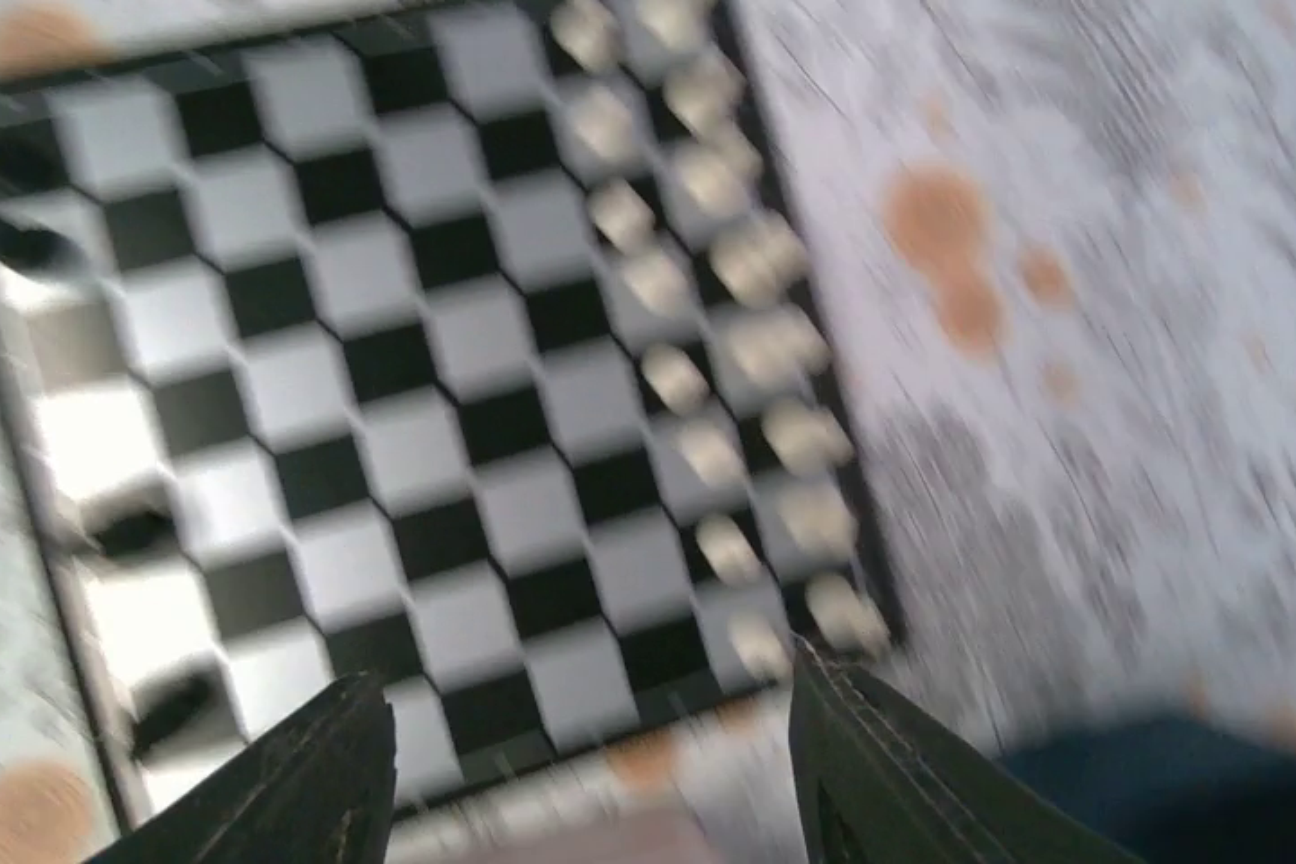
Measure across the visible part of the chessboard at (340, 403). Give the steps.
Real span ≈ 28.1 cm
Opposite edges: (24, 492), (809, 272)
Span in pixels = √((809 - 24)² + (492 - 272)²) = 815 px
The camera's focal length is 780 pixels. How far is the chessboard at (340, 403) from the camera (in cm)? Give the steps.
Depth = focal length · real span / span in pixels = 780 · 28.1 / 815 = 26.9 cm
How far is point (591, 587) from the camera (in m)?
0.274
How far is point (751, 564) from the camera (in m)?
0.282
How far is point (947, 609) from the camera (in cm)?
31.2
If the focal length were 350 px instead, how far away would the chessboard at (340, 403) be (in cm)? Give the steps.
Depth = focal length · real span / span in pixels = 350 · 28.1 / 815 = 12.1 cm
